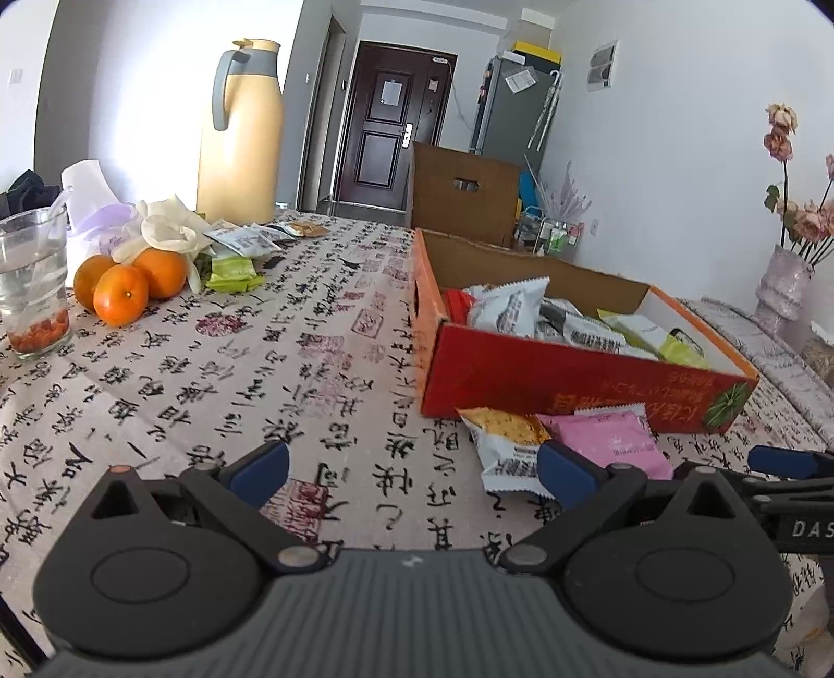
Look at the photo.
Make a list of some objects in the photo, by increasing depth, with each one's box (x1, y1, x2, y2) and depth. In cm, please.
1. white snack packet: [461, 415, 554, 499], 18.9 cm
2. pink snack packet: [537, 411, 673, 479], 20.2 cm
3. red cardboard box: [410, 229, 758, 433], 23.0 cm
4. orange fruit: [94, 264, 148, 327], 24.8 cm
5. white snack packet: [468, 277, 549, 337], 25.2 cm
6. orange fruit: [73, 254, 116, 312], 25.2 cm
7. white snack packet: [562, 314, 627, 354], 27.5 cm
8. white snack packet: [534, 316, 566, 344], 27.7 cm
9. orange fruit: [133, 248, 187, 300], 29.8 cm
10. green snack packet: [206, 275, 264, 293], 34.5 cm
11. green snack packet: [208, 256, 256, 284], 36.5 cm
12. white snack packet: [205, 220, 283, 258], 39.1 cm
13. yellow thermos jug: [197, 39, 283, 225], 49.1 cm
14. gray refrigerator: [470, 57, 555, 174], 264.7 cm
15. brown wooden door: [338, 42, 456, 210], 398.3 cm

